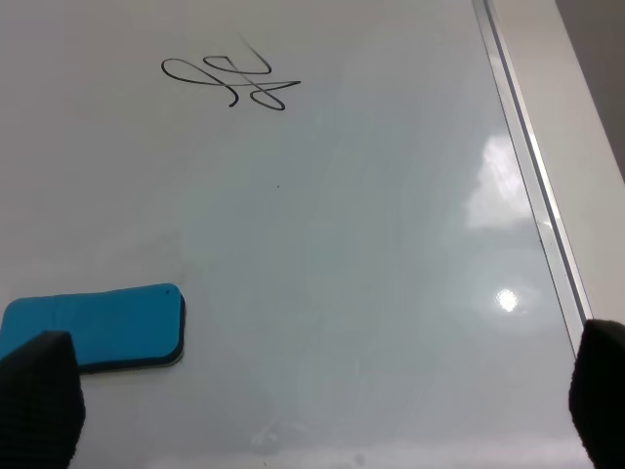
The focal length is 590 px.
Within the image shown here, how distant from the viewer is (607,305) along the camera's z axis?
1.277ft

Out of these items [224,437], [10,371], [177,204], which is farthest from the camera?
[177,204]

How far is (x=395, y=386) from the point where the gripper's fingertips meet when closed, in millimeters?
241

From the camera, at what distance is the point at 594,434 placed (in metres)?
0.12

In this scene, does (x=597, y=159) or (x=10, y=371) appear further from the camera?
(x=597, y=159)

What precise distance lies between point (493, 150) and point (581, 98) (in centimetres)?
11.2

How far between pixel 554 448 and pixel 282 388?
153 millimetres

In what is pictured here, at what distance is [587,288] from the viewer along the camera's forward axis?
1.300 feet

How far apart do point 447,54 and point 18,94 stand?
365 millimetres

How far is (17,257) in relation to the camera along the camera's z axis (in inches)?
15.75

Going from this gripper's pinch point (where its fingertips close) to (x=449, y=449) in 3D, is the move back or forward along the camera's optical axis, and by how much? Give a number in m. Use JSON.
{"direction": "forward", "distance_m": 0.208}

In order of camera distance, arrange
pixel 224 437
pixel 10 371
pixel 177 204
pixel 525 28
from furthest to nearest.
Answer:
pixel 525 28 → pixel 177 204 → pixel 224 437 → pixel 10 371

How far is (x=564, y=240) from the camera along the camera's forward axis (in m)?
0.41

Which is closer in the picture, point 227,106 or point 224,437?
point 224,437

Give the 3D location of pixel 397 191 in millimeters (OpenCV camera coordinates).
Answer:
(62, -33, 439)

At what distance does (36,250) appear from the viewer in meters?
0.40

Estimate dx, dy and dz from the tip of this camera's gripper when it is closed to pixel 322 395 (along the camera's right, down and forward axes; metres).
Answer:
(0.002, 0.063, 0.226)

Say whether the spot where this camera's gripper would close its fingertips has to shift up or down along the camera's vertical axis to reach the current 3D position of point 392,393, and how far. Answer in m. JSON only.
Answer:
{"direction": "down", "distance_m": 0.062}

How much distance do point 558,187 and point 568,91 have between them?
0.376ft

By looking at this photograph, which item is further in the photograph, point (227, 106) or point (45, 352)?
point (227, 106)

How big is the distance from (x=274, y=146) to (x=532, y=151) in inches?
7.89

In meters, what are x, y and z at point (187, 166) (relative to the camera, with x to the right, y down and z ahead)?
(-0.096, -0.052, 0.451)

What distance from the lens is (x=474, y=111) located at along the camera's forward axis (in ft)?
1.60

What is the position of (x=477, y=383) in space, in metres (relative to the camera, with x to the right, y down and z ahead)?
(0.095, 0.087, 0.351)

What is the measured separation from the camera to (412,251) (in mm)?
408

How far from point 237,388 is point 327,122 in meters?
0.23

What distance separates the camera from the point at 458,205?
1.416ft
